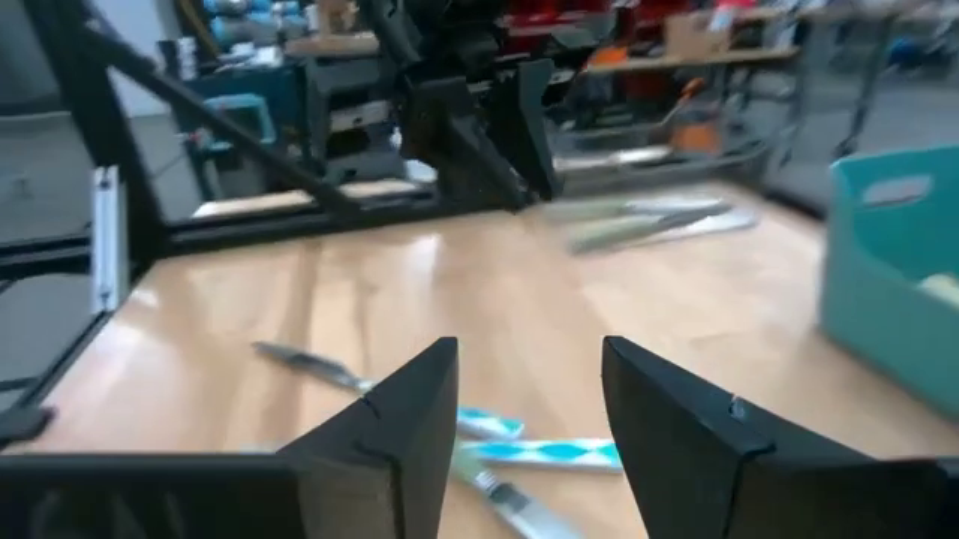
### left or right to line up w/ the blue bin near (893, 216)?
right

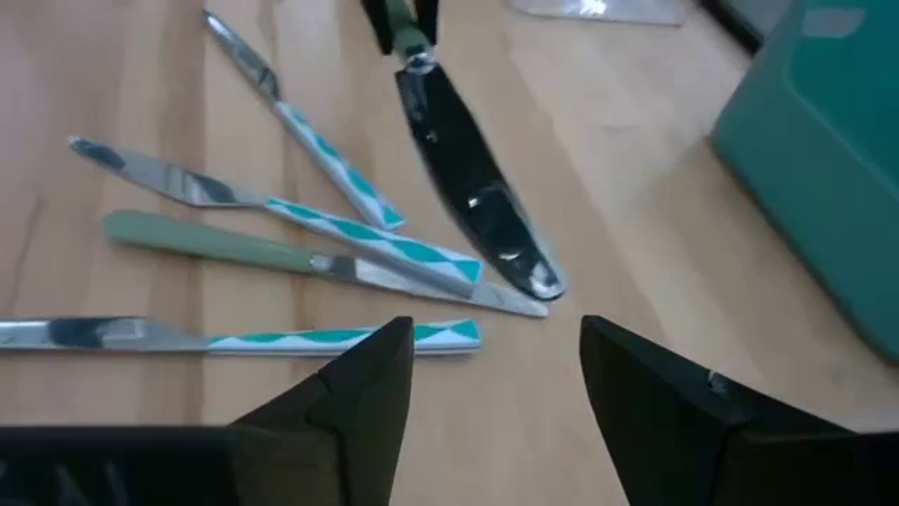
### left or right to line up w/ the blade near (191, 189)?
left

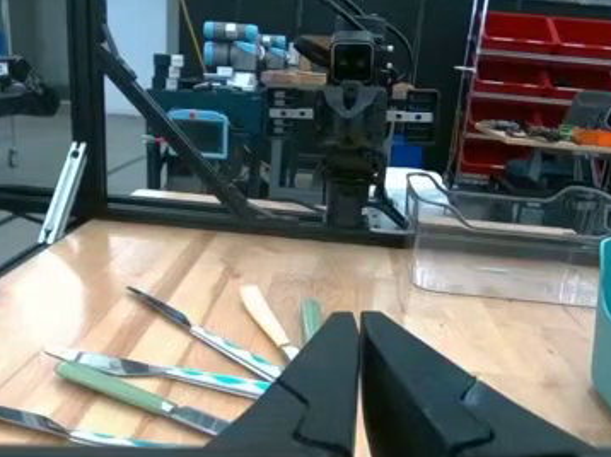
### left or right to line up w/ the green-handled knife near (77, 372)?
left

